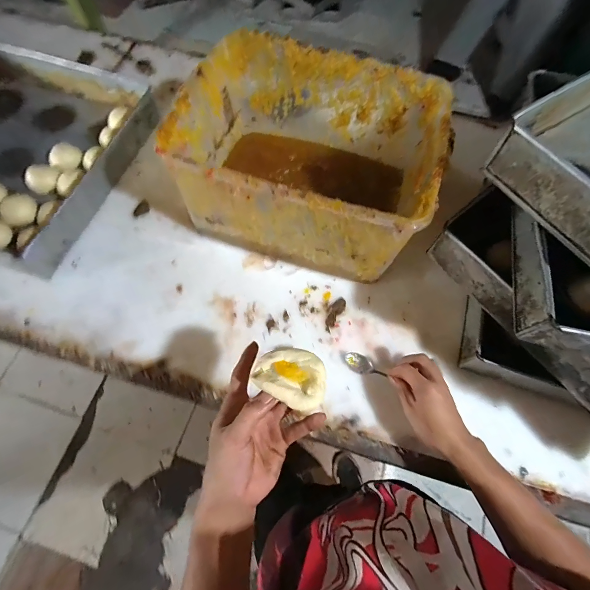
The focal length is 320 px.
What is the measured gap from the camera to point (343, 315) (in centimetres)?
51.9

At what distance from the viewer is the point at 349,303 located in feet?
1.728

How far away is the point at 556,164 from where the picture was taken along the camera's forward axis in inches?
12.14

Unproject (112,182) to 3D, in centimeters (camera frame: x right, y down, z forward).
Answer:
(-33.6, -20.6, 58.5)

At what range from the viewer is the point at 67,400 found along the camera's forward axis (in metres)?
1.310

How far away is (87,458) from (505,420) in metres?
1.371

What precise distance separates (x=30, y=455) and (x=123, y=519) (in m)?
0.524

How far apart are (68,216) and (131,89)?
296 mm

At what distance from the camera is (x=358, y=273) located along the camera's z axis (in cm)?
50.8

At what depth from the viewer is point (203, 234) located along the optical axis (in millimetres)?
549

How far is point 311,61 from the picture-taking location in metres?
0.507

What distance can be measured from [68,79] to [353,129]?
0.576 m

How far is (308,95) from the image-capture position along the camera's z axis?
0.559m

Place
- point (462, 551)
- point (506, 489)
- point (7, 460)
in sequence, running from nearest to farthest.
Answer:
point (462, 551) < point (506, 489) < point (7, 460)

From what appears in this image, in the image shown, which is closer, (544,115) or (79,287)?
(544,115)

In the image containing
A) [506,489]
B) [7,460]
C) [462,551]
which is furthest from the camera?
[7,460]

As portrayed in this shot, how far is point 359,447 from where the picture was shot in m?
0.449

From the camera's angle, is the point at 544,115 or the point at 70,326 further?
the point at 70,326

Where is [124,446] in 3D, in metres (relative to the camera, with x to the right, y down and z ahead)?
(-0.636, 0.567, 1.188)

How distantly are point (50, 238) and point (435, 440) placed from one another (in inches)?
24.85

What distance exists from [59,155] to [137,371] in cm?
44.0

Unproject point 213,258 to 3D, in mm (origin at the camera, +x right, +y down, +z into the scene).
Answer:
(-139, -62, 543)
